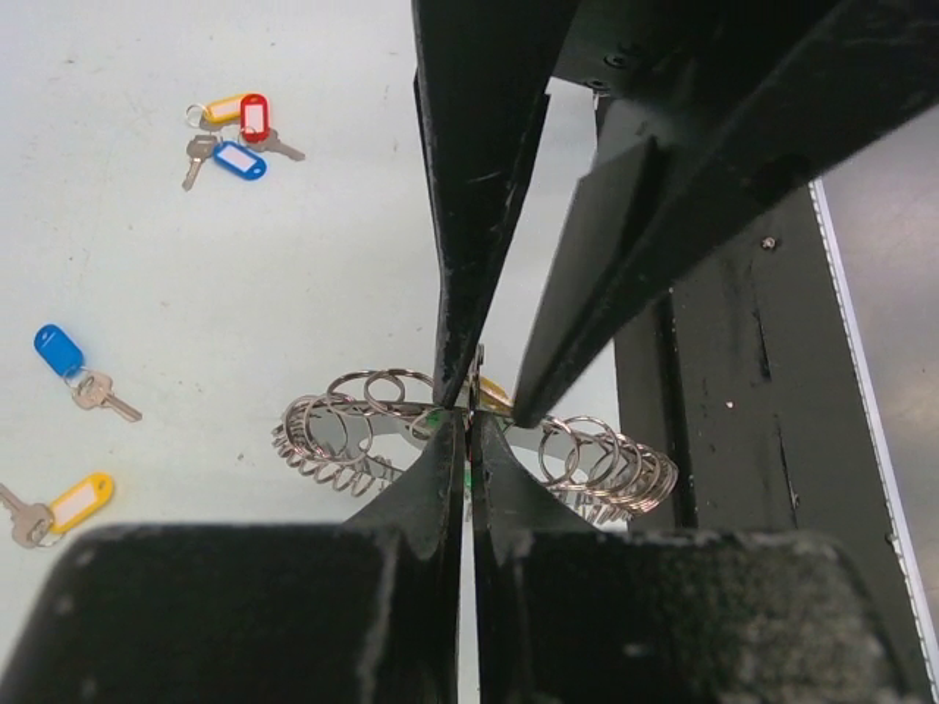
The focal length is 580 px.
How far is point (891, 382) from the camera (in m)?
0.38
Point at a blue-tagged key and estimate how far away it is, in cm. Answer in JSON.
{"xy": [53, 345], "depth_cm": 39.6}
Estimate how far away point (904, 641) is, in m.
0.33
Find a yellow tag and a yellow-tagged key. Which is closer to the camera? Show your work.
Yellow tag: pixel (223, 110), depth ~ 47.7 cm
Yellow-tagged key: pixel (93, 492), depth ~ 36.0 cm
Depths: 36.0 < 47.7
Closer: yellow-tagged key
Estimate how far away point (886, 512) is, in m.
0.35
